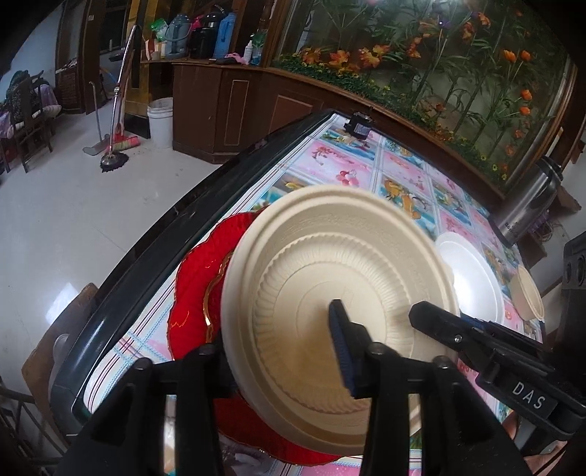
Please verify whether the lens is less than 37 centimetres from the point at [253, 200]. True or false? true
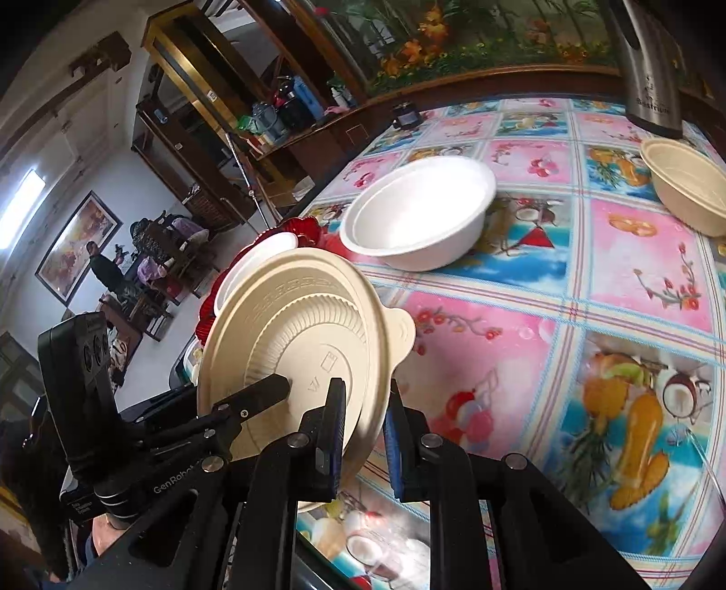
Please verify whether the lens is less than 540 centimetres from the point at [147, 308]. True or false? true
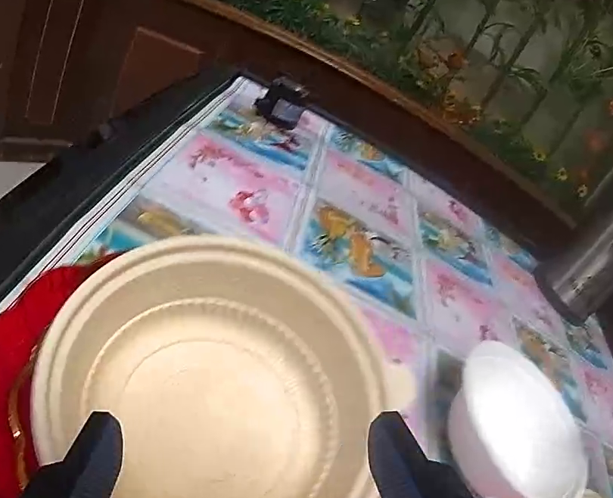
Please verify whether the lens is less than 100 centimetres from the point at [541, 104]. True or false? false
